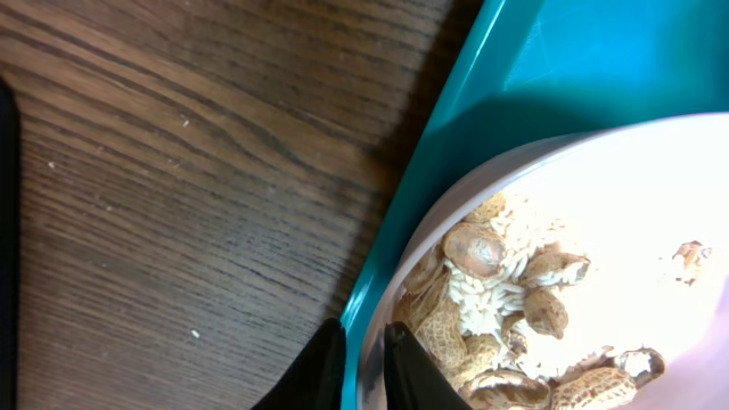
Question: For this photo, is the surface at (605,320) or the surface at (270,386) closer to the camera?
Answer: the surface at (605,320)

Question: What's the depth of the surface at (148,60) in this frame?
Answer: around 105 millimeters

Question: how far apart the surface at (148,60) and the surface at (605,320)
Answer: around 159 millimeters

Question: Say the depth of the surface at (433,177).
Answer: around 105 millimeters

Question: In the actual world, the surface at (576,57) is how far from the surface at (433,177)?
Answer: around 50 millimeters

